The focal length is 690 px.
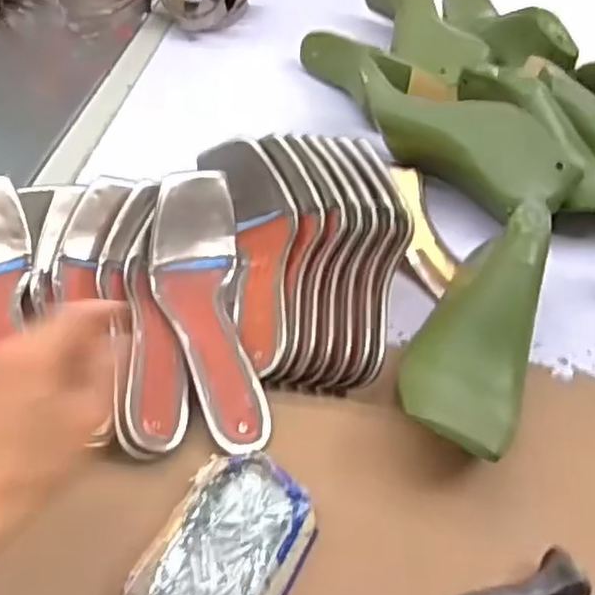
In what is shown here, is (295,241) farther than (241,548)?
Yes

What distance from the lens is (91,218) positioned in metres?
0.572

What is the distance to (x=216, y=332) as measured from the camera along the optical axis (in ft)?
1.752

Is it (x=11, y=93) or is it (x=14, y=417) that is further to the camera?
(x=11, y=93)

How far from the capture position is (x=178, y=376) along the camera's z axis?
51.2cm

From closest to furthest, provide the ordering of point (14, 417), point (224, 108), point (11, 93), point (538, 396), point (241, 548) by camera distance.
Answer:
1. point (14, 417)
2. point (241, 548)
3. point (538, 396)
4. point (224, 108)
5. point (11, 93)

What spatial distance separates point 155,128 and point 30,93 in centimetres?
36.2

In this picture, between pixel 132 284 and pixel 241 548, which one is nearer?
pixel 241 548

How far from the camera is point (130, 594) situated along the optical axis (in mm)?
405

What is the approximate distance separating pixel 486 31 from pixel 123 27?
482mm

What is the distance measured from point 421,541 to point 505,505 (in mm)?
59

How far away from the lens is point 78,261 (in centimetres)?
56.7

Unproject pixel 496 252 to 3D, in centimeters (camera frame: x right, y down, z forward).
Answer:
(14.3, -3.6, 54.0)

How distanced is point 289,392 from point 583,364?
0.740 feet

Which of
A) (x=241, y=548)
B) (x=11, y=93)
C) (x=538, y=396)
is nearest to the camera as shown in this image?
(x=241, y=548)

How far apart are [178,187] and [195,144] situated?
0.744ft

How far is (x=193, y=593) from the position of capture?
42.2 centimetres

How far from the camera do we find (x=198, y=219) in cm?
57.3

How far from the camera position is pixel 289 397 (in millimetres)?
532

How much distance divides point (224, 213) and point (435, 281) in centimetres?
18.8

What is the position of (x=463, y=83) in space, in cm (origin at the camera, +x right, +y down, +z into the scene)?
(17.2, -22.9, 74.8)

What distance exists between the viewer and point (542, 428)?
52.4cm

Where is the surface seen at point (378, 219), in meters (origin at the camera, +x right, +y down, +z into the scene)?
(0.066, -0.068, 0.597)
